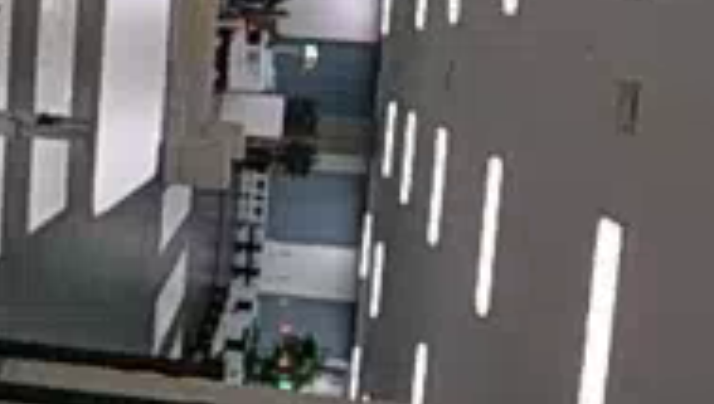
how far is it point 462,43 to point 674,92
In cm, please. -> Roughly 476.4 centimeters.
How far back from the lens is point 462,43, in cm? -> Roughly 855.6 centimeters.
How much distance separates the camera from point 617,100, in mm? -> Roughly 4530 millimeters.
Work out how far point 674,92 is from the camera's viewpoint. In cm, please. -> Roughly 393.7 centimeters.
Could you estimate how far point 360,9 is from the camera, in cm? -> Roughly 1163.1 centimeters.
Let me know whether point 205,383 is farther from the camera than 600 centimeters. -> No.
